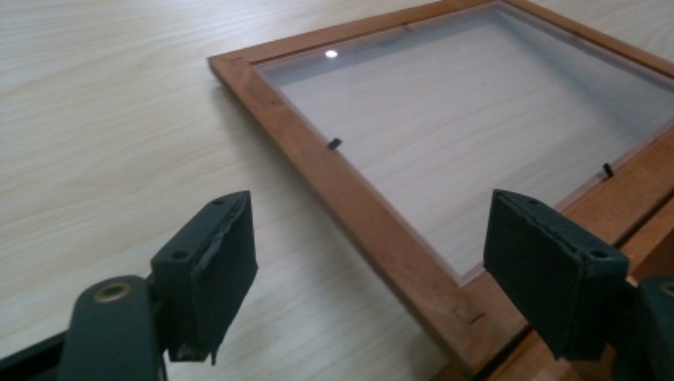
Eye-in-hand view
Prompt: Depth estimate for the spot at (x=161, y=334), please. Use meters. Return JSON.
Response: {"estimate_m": 0.059}

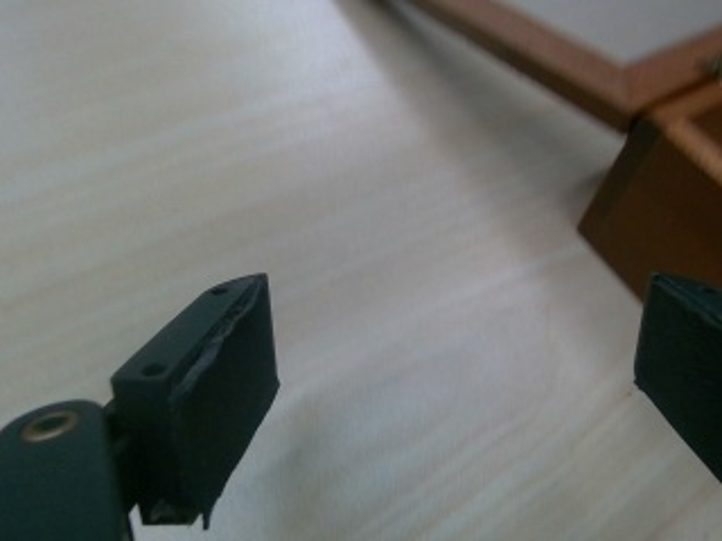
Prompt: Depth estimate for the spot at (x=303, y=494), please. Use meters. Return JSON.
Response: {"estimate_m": 0.122}

